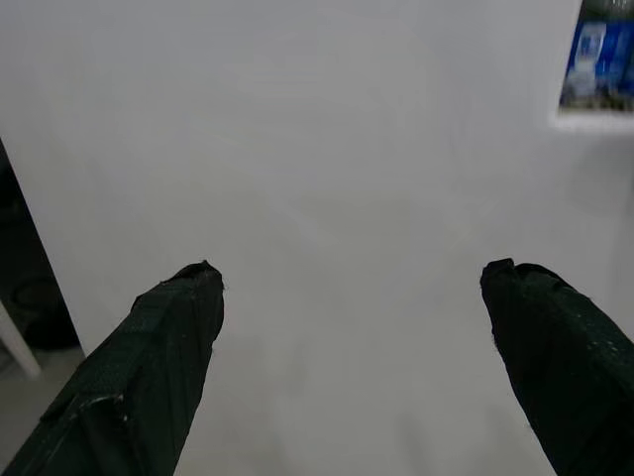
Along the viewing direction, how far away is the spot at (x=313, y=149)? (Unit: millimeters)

It's 307 mm away.

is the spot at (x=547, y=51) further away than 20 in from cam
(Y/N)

N

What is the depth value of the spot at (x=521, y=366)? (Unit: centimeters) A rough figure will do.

Roughly 9 cm from the viewpoint.

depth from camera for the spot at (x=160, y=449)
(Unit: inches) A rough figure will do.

Close to 3 in.

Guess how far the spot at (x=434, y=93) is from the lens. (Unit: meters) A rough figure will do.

0.25 m.

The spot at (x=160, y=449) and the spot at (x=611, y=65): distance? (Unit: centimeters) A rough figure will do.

Approximately 25 cm.

